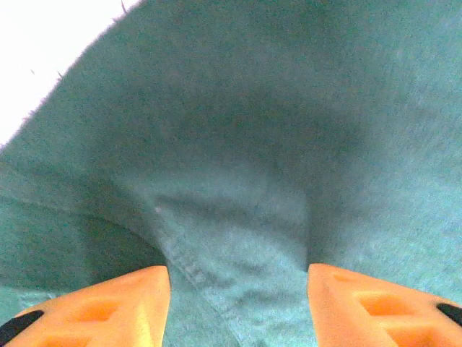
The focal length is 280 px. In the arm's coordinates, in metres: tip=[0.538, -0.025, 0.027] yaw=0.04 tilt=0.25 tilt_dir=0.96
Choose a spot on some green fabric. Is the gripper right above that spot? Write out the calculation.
Green fabric: pixel (234, 144)
Spot straight below the gripper: (235, 265)
Offset right in the image ~ 0.001 m
Offset up in the image ~ 0.043 m
Image right, in the arm's axes = (cos(yaw), sin(yaw)) = (cos(0.04), sin(0.04)) = (0.999, 0.040)
Image up, in the arm's axes = (-sin(yaw), cos(yaw)) = (-0.040, 0.999)
Move = offset right * image right + offset up * image up = 0.001 * (0.999, 0.040) + 0.043 * (-0.040, 0.999) = (-0.001, 0.043) m
Target = tip + move = (0.538, -0.025) + (-0.001, 0.043) = (0.537, 0.018) m
Length of the move = sqrt((-0.001)**2 + 0.043**2) = 0.043 m
Lined up (within 0.02 m)? 0.043 >= 0.02, so no
